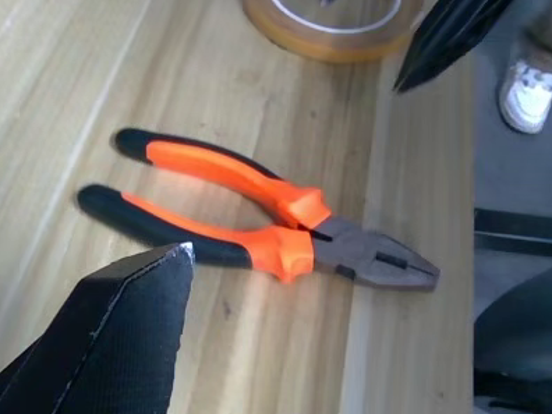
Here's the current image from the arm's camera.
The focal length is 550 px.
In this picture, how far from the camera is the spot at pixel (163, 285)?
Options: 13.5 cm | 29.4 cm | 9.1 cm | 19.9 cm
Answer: 9.1 cm
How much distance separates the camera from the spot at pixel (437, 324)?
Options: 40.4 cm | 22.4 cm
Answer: 22.4 cm
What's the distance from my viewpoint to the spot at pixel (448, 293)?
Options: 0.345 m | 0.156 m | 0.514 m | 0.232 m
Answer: 0.232 m
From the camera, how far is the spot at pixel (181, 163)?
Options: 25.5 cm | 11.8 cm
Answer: 25.5 cm
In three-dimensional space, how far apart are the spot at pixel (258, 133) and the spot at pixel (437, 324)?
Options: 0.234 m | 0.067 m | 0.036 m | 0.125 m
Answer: 0.125 m
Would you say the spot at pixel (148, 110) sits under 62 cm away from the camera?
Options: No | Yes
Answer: Yes
